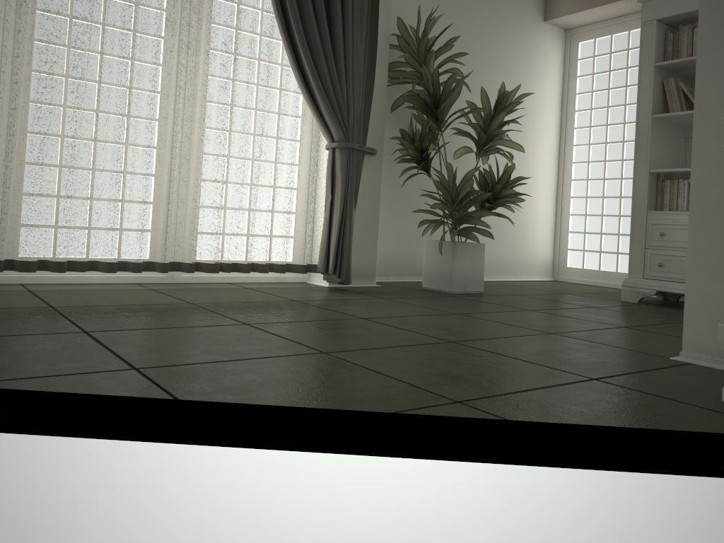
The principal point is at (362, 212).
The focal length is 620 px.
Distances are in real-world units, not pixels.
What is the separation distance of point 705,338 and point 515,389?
97 centimetres

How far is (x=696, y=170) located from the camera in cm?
232

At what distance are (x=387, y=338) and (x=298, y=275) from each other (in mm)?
2084

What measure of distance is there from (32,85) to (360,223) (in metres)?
2.20

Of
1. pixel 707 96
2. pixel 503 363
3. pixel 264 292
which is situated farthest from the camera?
pixel 264 292

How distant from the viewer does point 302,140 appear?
13.4 feet

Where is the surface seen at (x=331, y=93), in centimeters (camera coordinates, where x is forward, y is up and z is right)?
(387, 74, -19)

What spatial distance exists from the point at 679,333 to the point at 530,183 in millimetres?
3063

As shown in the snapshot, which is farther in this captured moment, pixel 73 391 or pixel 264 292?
pixel 264 292

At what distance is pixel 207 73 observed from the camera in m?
3.62

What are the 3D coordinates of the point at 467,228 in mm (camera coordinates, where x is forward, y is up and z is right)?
(4359, -108, 738)

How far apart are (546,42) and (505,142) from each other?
1.93 m

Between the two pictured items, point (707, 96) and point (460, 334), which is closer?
point (707, 96)

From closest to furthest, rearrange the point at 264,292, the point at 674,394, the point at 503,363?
1. the point at 674,394
2. the point at 503,363
3. the point at 264,292

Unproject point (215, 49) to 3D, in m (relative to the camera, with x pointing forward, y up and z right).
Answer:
(3.74, 0.98, -0.87)

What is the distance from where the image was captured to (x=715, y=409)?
165 cm

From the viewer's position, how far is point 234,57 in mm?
3722

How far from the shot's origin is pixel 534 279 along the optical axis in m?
6.00

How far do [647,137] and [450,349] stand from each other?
2952mm

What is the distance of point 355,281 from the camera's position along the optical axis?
14.4ft

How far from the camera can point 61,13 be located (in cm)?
317

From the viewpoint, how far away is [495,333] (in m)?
2.68

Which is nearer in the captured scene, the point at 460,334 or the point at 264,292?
the point at 460,334
